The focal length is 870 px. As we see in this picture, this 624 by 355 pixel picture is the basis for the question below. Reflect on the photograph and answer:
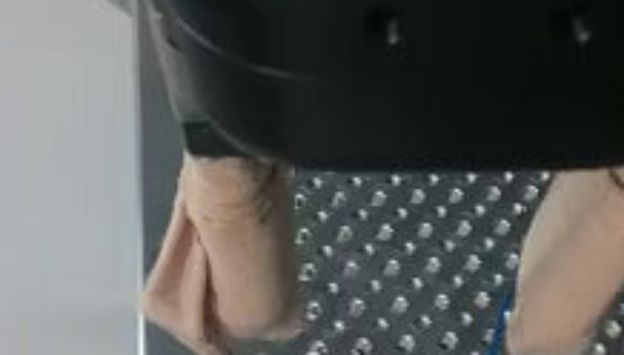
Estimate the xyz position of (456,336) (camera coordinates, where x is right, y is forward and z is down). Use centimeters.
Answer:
(6.5, 38.6, 7.2)

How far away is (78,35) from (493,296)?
0.863 feet

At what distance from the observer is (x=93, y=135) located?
44.8cm

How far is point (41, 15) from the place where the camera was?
0.496 metres

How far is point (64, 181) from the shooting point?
1.411ft

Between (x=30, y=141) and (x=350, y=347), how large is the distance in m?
0.193

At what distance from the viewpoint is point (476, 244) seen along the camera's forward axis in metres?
0.417

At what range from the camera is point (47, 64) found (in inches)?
18.68

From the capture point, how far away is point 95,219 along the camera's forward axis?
0.418 meters

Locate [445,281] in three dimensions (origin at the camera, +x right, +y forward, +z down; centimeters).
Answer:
(6.2, 40.2, 4.9)

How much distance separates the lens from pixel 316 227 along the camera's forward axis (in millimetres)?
414

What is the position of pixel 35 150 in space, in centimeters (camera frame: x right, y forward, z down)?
(-13.6, 44.1, -1.3)

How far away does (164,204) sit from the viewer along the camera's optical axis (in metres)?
0.414

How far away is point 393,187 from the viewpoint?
433 millimetres
